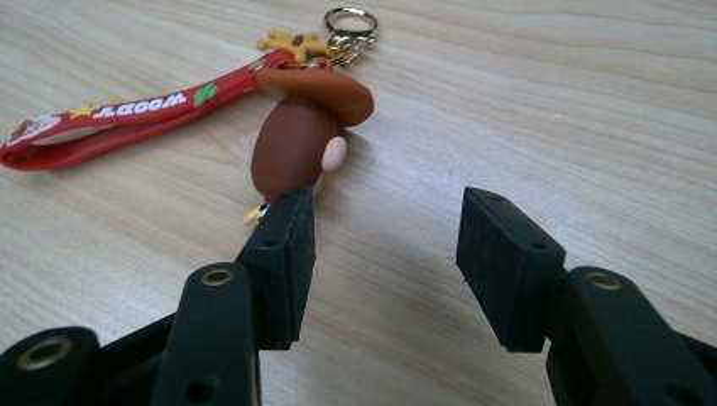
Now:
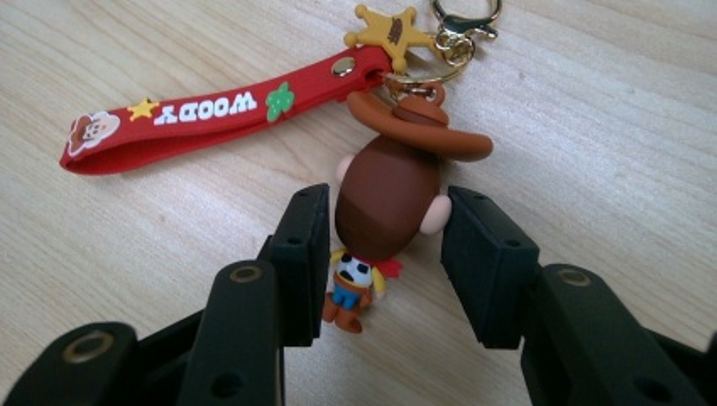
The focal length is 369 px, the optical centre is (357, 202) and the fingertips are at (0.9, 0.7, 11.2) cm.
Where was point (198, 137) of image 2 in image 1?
[132, 129]
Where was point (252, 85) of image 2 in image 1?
[184, 90]
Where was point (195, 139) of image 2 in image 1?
[129, 132]
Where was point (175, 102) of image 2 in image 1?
[114, 105]
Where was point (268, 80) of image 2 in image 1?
[197, 85]
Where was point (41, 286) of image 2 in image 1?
out of view
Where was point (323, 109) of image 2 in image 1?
[245, 106]
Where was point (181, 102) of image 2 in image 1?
[120, 104]
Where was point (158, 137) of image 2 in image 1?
[95, 128]
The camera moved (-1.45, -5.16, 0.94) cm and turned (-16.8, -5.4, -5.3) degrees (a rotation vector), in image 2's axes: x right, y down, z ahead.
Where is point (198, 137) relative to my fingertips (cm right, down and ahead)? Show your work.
Same point in image 1: (132, 129)
Lens distortion: small
Without the rotation = (132, 129) rotated by (16.8, 5.4, 5.3) degrees = (168, -8)
Shift in y = -8 - 137 = -145 px
Pixels from centre = -8 - 202 = -210 px
Depth = (focal length · move down - pixels from centre · move ahead) / shift = (369 · (-5.16) - (-210) · 0.94) / (-145) = (-1904.04 - (-197.4)) / (-145) = -1706.64 / (-145) = 11.8 cm
Right of the camera = (x - centre x) · depth / focal length = (198 - 357) · 11.8 / 369 = -5.1 cm
Down from the camera = (y - centre y) · depth / focal length = (137 - 202) · 11.8 / 369 = -2.1 cm
Offset = (right, down, depth) - fingertips = (-5.1, -2.1, 11.8) - (0.9, 0.7, 11.2) = (-6.0, -2.8, 0.6) cm
Would the fingertips close on that exact spot? no
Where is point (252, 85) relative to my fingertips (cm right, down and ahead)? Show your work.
Same point in image 1: (184, 90)
Lens distortion: small
Without the rotation = (184, 90) rotated by (16.8, 5.4, 5.3) degrees = (220, -53)
Shift in y = -53 - 85 = -138 px
Pixels from centre = -53 - 202 = -255 px
Depth = (focal length · move down - pixels from centre · move ahead) / shift = (369 · (-5.16) - (-255) · 0.94) / (-138) = (-1904.04 - (-239.7)) / (-138) = -1664.34 / (-138) = 12.1 cm
Right of the camera = (x - centre x) · depth / focal length = (252 - 357) · 12.1 / 369 = -3.4 cm
Down from the camera = (y - centre y) · depth / focal length = (85 - 202) · 12.1 / 369 = -3.8 cm
Offset = (right, down, depth) - fingertips = (-3.4, -3.8, 12.1) - (0.9, 0.7, 11.2) = (-4.3, -4.5, 0.9) cm
Would the fingertips close on that exact spot? no
